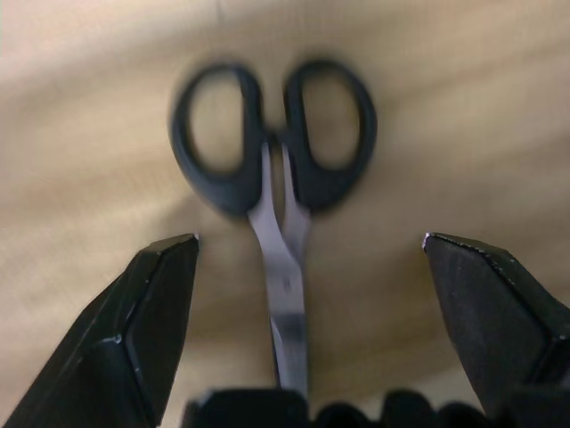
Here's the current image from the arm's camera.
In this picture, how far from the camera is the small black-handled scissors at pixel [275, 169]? 11.2 cm.
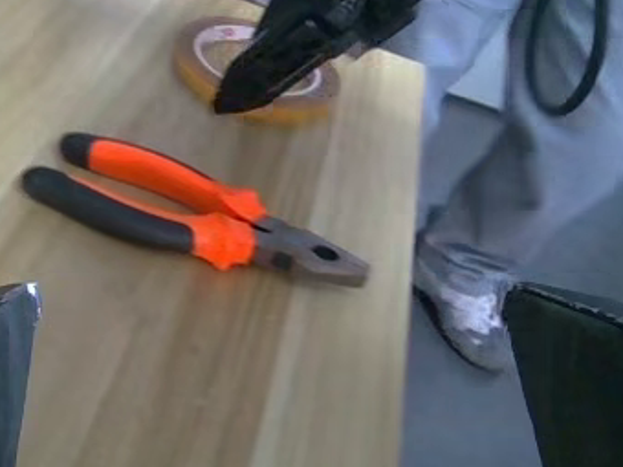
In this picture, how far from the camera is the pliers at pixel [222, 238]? 32.1 cm.
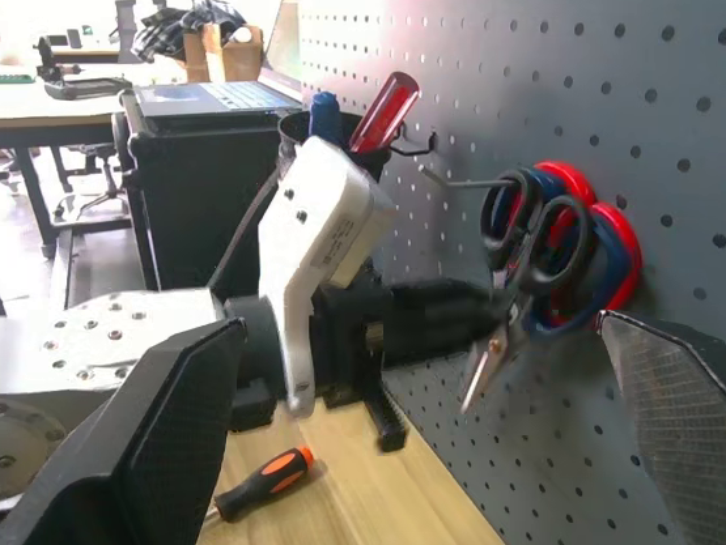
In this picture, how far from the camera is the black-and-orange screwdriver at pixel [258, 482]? 40.9 cm.
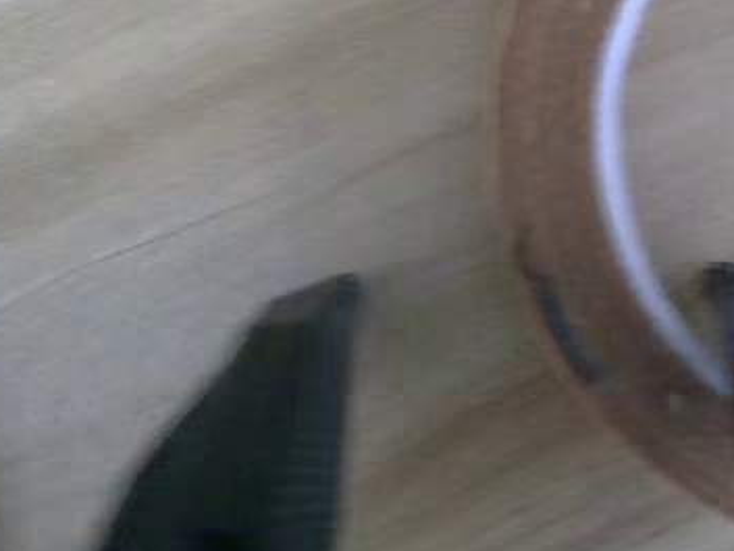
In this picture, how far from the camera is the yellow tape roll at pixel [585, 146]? 10.1 cm.
